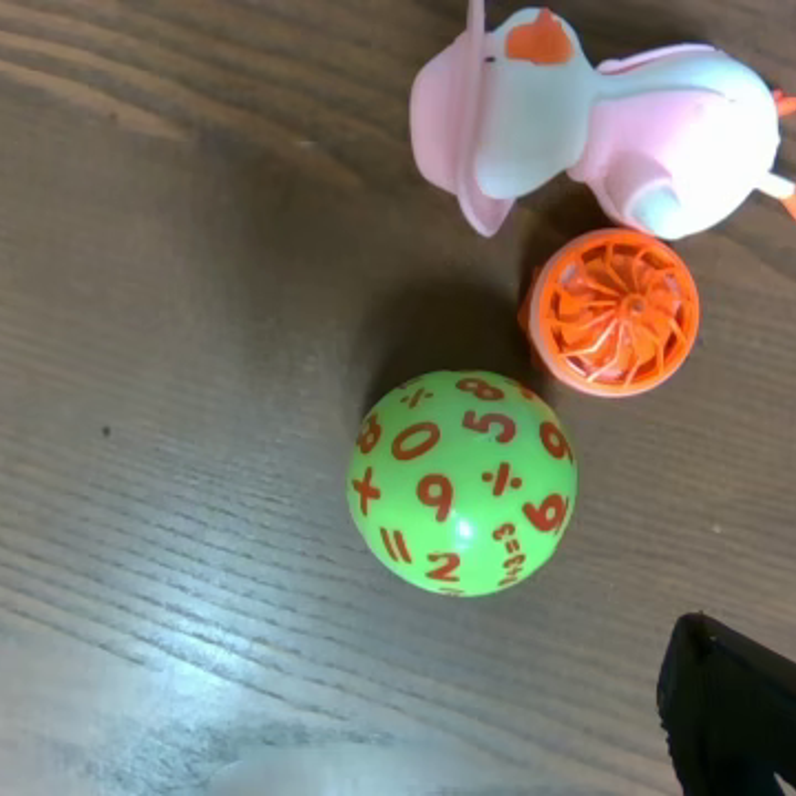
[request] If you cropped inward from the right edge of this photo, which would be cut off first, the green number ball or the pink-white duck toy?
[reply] the pink-white duck toy
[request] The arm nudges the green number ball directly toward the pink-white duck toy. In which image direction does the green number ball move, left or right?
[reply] right
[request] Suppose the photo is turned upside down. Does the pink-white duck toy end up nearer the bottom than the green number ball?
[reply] yes
